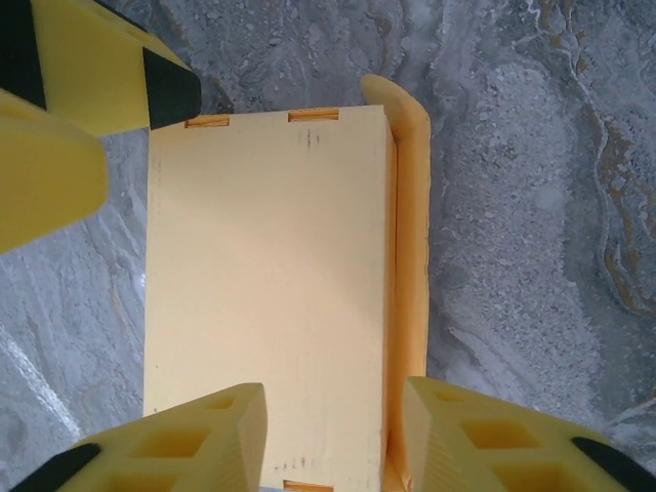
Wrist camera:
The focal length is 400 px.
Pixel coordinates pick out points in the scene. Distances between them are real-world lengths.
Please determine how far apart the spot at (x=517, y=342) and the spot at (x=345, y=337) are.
9 cm.
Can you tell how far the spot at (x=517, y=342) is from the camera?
18 cm.
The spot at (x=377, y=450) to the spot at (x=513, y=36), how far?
19 cm.
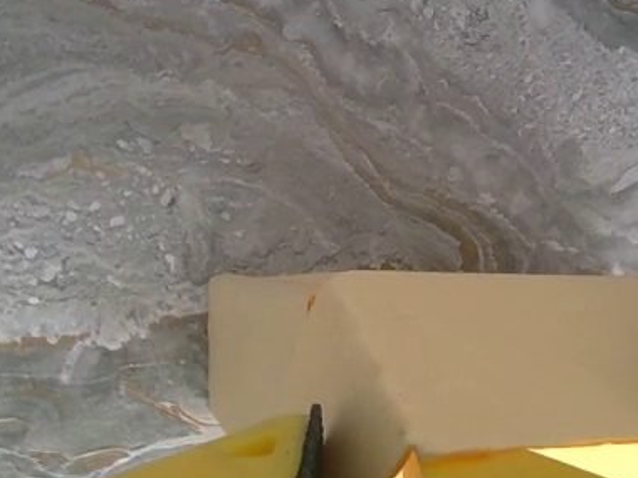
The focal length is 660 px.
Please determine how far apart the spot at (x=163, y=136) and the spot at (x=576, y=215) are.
15 cm.
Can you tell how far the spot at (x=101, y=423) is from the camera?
20 cm.
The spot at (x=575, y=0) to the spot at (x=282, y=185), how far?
14 cm.
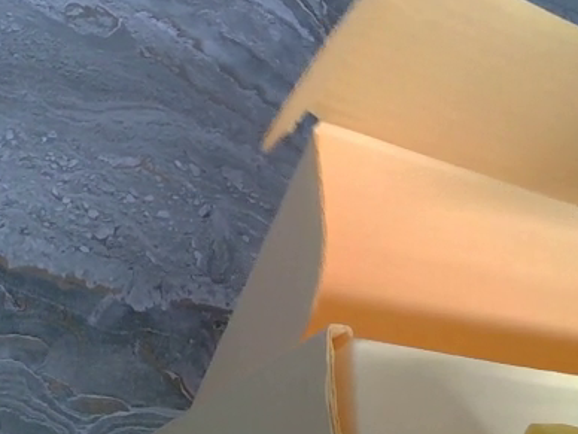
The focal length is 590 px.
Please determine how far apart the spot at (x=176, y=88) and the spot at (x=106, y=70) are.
3 cm.
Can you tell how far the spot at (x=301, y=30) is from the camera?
29 cm.
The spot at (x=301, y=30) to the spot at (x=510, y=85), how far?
18 cm.
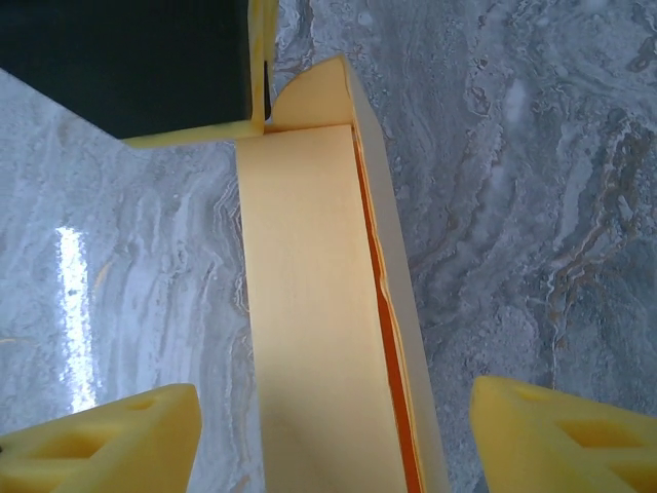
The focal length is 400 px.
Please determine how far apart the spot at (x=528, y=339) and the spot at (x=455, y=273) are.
5 cm.
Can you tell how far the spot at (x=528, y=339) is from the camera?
23 cm.
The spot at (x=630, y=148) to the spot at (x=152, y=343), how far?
32 cm.
